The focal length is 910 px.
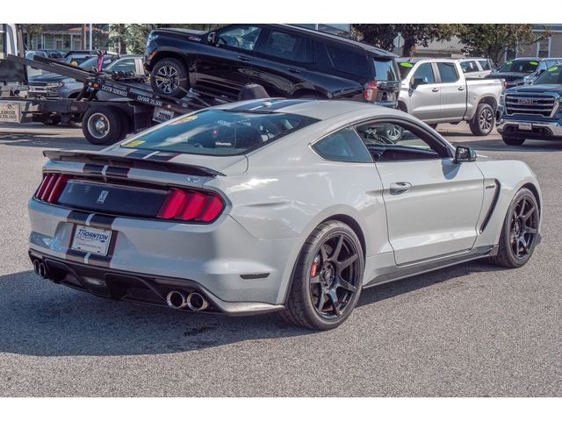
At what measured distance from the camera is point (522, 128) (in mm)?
20172

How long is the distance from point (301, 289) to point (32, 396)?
1.76m

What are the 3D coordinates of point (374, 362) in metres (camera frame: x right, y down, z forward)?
(0.52, 0.85, 5.11)

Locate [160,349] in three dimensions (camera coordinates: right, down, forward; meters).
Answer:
(-0.70, 0.81, 5.29)

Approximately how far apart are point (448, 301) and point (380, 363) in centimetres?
167

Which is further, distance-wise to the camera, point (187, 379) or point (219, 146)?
point (219, 146)

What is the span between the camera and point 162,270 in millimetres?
5168

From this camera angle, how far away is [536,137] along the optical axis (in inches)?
793

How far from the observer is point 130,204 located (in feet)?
17.5

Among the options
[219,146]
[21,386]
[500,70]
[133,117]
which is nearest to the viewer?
[21,386]

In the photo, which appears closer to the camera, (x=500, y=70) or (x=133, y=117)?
(x=133, y=117)

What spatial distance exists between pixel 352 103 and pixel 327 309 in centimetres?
172

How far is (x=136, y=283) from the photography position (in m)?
5.27

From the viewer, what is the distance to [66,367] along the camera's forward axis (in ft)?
16.1

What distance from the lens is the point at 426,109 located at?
21.2 metres

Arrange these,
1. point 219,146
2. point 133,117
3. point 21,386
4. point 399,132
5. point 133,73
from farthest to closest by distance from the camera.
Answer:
1. point 133,73
2. point 133,117
3. point 399,132
4. point 219,146
5. point 21,386

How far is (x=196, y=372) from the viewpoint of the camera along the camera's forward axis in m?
4.88

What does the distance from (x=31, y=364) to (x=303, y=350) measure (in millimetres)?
1537

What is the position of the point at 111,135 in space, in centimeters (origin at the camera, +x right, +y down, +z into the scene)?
(-342, -151, 1834)

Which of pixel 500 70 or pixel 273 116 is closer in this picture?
pixel 273 116

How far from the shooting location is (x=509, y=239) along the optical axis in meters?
7.57

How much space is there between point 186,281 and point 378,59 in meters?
12.2

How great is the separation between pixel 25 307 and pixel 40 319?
1.18 feet
